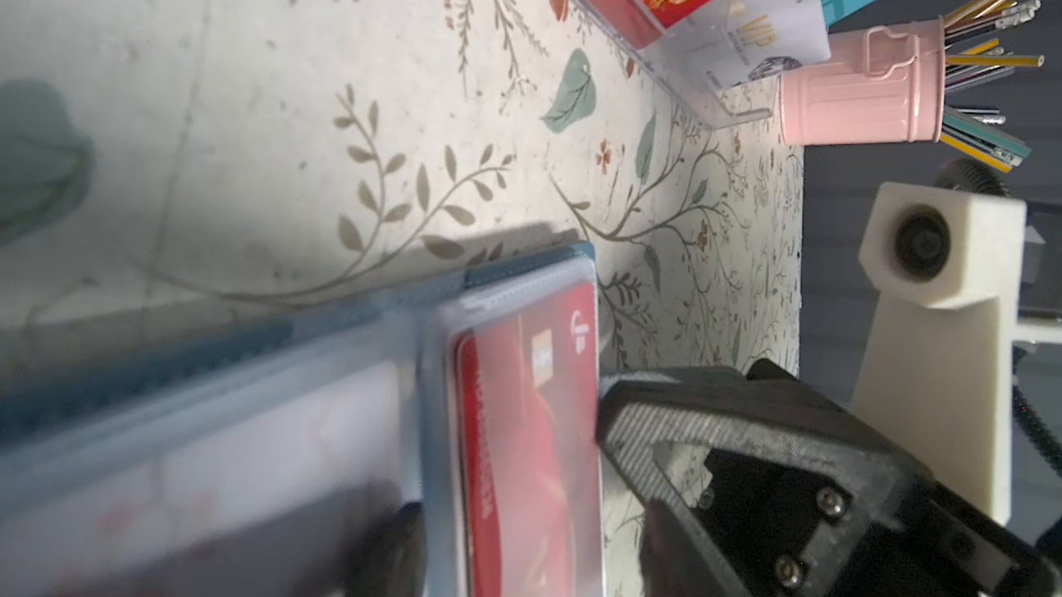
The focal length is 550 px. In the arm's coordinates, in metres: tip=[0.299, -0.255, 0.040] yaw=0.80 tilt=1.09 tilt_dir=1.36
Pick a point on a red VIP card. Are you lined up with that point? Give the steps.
Red VIP card: pixel (521, 362)
Going straight down, the gripper lands at: (460, 515)
Gap right in the image ≈ 0.020 m
Gap up in the image ≈ 0.022 m
Image right, in the arm's axes = (cos(yaw), sin(yaw)) = (cos(0.80), sin(0.80)) = (0.697, 0.717)
Image up, in the arm's axes = (-sin(yaw), cos(yaw)) = (-0.717, 0.697)
Move = gap right · image right + gap up · image up = 0.020 · (0.697, 0.717) + 0.022 · (-0.717, 0.697) = (-0.002, 0.030) m
Target = tip + move = (0.299, -0.255) + (-0.002, 0.030) = (0.297, -0.225) m
Length of the move = √((-0.002)² + 0.030²) = 0.030 m
Lined up (within 0.02 m)? 0.030 ≥ 0.02, so no
